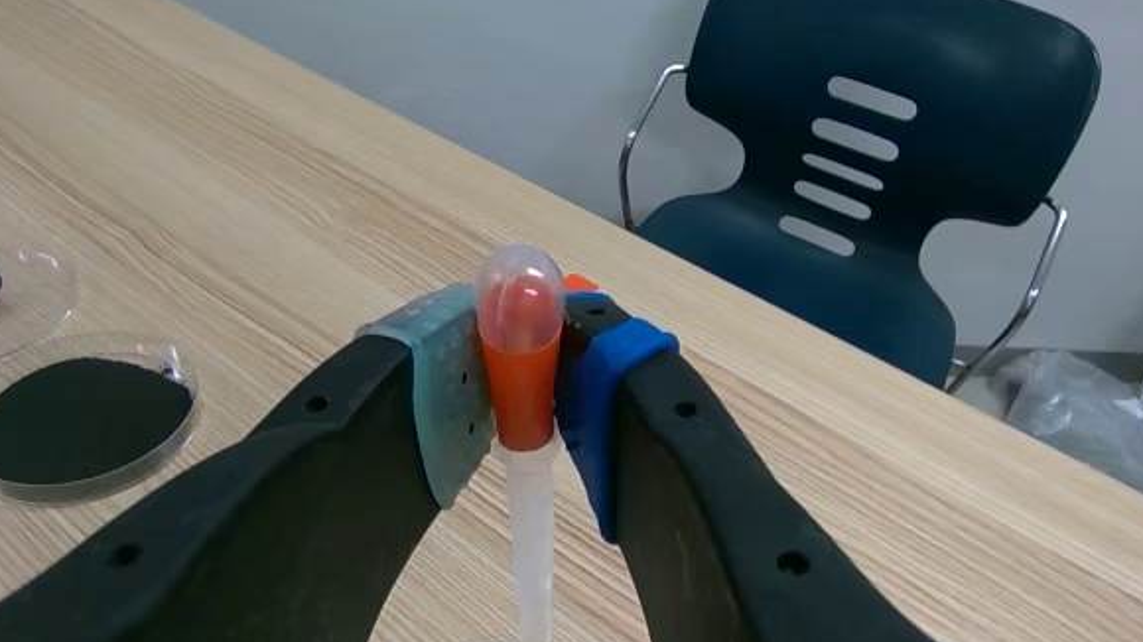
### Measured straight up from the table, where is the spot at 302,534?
Approximately 8.6 inches.

